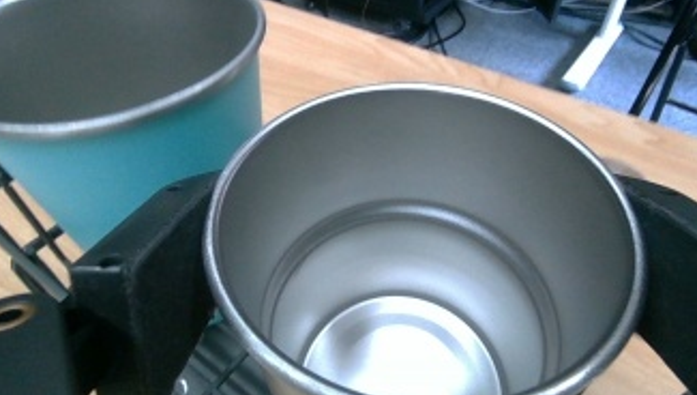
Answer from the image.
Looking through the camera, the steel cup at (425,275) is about 13.7 centimetres away.
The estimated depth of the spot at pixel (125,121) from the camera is 10.2 centimetres.
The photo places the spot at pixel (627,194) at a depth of 8.1 centimetres.
